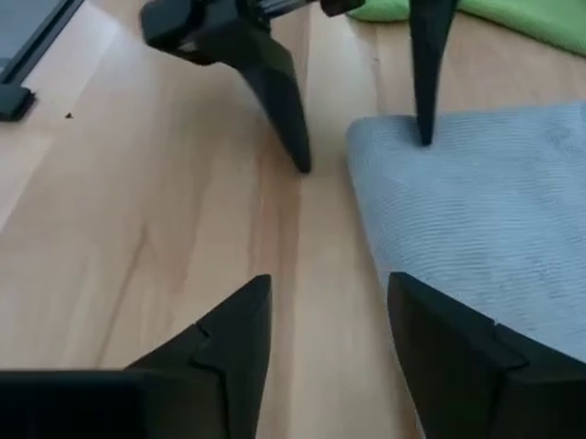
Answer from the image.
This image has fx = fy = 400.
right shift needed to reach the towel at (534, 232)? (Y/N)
Y
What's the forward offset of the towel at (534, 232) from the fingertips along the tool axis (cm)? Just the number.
5.9
